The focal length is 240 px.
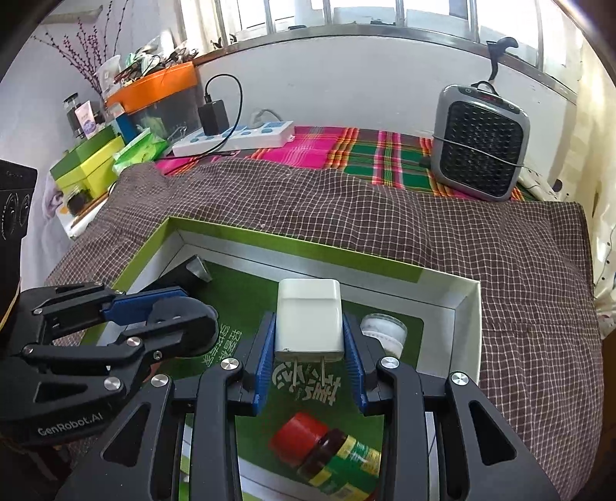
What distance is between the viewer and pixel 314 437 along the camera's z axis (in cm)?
8.1

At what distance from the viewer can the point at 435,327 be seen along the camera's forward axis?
13.1cm

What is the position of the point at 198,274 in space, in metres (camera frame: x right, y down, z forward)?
(-0.075, 0.011, 0.155)

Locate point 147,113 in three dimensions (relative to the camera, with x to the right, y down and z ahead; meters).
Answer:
(-0.399, -0.365, 0.412)

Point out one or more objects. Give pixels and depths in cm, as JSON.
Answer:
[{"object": "white power strip", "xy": [235, 137], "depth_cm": 36.3}, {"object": "small white jar", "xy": [385, 332], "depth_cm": 11.0}, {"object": "white plug adapter", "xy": [309, 320], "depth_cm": 10.9}, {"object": "grey fan heater", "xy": [479, 148], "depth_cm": 18.9}, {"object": "red-capped bottle", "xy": [327, 449], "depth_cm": 7.5}]

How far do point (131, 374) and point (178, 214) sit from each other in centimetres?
20.7

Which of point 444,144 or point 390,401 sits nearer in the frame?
point 390,401

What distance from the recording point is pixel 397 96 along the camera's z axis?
345 mm

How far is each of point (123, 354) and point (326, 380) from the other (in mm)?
106

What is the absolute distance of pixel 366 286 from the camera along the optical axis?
0.150m

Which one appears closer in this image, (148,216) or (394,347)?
(394,347)

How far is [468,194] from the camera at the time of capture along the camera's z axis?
0.761 ft

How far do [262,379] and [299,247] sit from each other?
88 mm

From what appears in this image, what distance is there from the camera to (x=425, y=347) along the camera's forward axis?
0.125 meters

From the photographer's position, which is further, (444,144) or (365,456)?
(444,144)

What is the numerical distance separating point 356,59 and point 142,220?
1.480 feet

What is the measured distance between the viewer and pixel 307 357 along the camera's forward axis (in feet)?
0.343

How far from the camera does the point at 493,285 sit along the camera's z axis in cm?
14.4
